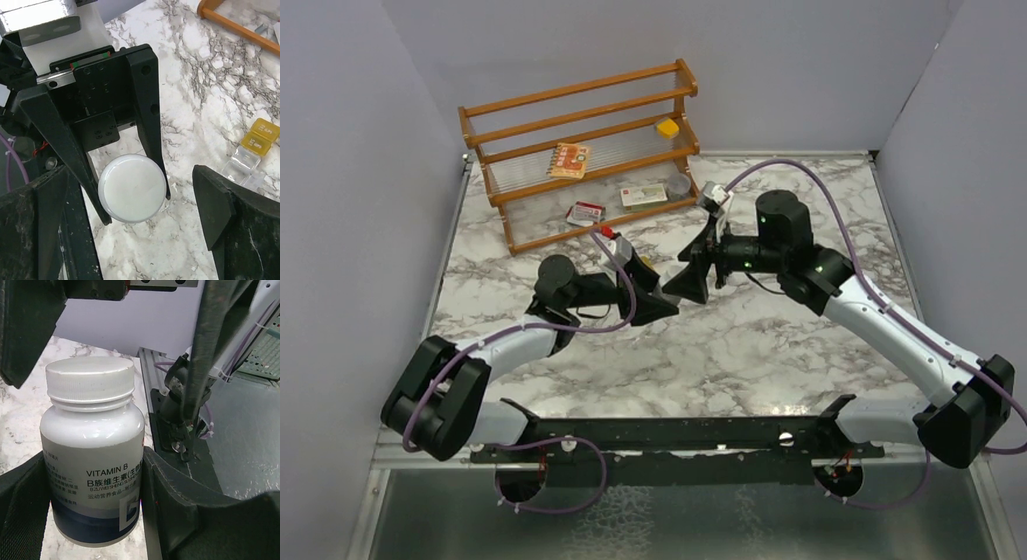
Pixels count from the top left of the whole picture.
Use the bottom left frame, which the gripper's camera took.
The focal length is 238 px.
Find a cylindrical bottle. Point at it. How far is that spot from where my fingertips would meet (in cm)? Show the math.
Where the fingertips would meet: pixel (96, 451), depth ≈ 14.9 cm
Cylindrical bottle: pixel (92, 455), depth ≈ 9.6 cm
Forward = object depth - fingertip depth = 9.6 - 14.9 = -5.3 cm
Right of the fingertips ≈ 0.1 cm
Down from the fingertips ≈ -0.5 cm
Total distance = √(forward² + right² + down²) = √((-5.3)² + 0.1² + (-0.5)²) = 5.3 cm
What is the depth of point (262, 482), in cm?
48.1
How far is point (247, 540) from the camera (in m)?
0.041
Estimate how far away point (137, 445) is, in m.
0.106
